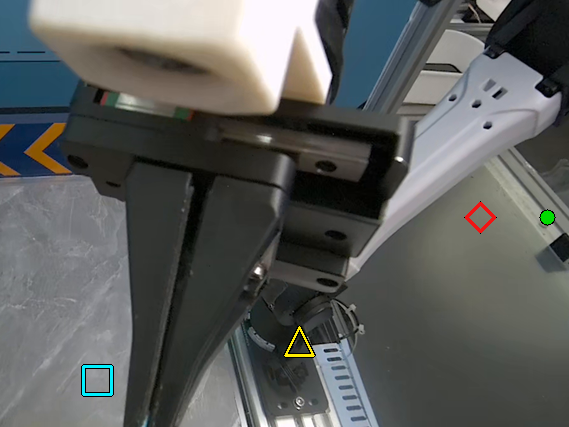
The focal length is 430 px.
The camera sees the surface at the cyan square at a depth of 40.9 centimeters.
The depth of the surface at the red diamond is 78.5 centimeters.
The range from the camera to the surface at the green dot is 82.8 centimeters.
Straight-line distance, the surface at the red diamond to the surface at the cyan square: 62.7 centimeters.
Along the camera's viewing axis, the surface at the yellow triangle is 50.3 centimeters out.
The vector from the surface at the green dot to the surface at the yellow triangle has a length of 50.8 centimeters.
